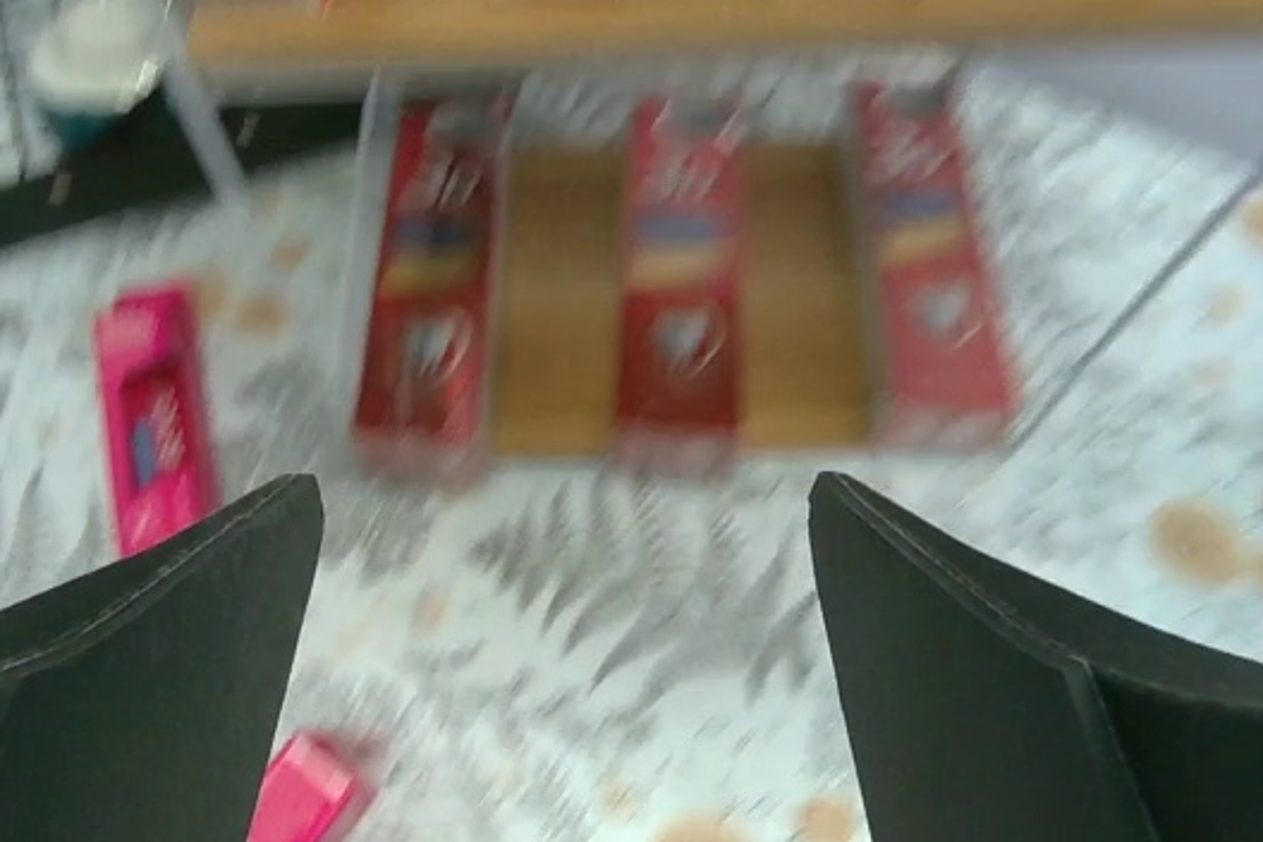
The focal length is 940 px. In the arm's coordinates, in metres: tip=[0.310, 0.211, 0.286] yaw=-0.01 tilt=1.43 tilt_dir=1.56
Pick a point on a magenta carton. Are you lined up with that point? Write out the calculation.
Magenta carton: pixel (147, 331)
Going straight down, the gripper lands at: (589, 773)
Gap right in the image: about -0.206 m
Gap up in the image: about 0.188 m
Image right, in the arm's axes = (cos(yaw), sin(yaw)) = (cos(-0.01), sin(-0.01)) = (1.000, -0.010)
Image up, in the arm's axes = (-sin(yaw), cos(yaw)) = (0.010, 1.000)
Move = gap right * image right + gap up * image up = -0.206 * (1.000, -0.010) + 0.188 * (0.010, 1.000) = (-0.204, 0.190) m
Goal = tip + move = (0.310, 0.211) + (-0.204, 0.190) = (0.106, 0.401) m
Length of the move = sqrt((-0.204)^2 + 0.190^2) = 0.279 m
Lined up (within 0.02 m)? 0.279 >= 0.02, so no
